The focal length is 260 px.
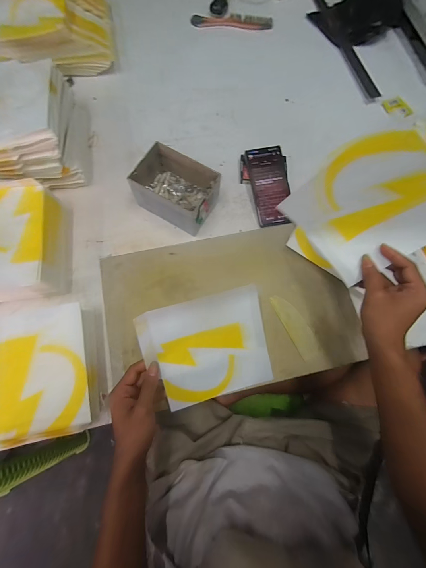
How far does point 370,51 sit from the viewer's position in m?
0.659

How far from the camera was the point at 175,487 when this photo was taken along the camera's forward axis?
452 mm

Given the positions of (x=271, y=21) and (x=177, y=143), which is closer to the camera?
(x=177, y=143)

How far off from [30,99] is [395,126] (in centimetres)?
72.9

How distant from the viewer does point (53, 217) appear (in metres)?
0.453

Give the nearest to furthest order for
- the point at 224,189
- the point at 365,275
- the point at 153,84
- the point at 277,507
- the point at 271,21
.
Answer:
the point at 365,275 → the point at 277,507 → the point at 224,189 → the point at 153,84 → the point at 271,21

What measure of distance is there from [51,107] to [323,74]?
60.2 cm

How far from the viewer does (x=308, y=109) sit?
0.607 m

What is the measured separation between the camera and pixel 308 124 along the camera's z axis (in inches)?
23.96

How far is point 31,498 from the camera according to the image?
0.935 meters

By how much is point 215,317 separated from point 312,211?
0.213 metres

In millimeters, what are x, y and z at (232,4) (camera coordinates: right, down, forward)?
(53, -749, 684)

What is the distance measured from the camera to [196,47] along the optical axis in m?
0.640

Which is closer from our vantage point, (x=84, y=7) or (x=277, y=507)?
(x=277, y=507)

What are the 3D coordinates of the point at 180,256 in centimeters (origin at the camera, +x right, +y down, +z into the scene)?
(-6.2, -5.2, 48.6)

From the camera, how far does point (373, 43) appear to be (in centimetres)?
66.4

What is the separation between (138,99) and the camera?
596 mm

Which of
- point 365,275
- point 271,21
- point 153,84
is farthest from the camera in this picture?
point 271,21

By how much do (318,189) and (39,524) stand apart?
54.67 inches

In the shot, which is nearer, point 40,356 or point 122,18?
point 40,356

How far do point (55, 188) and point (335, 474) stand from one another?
0.761m

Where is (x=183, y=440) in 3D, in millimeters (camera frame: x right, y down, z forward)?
(-52, 280, 457)

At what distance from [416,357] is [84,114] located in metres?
0.853
